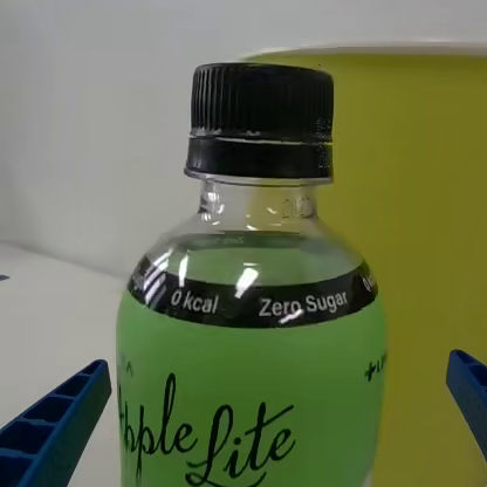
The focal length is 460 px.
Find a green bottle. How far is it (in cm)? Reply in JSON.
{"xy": [252, 410], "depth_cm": 8.1}
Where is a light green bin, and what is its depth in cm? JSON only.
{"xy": [468, 246], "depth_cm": 19.3}
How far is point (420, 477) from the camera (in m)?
0.238
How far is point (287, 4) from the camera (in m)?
0.393
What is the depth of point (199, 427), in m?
0.083
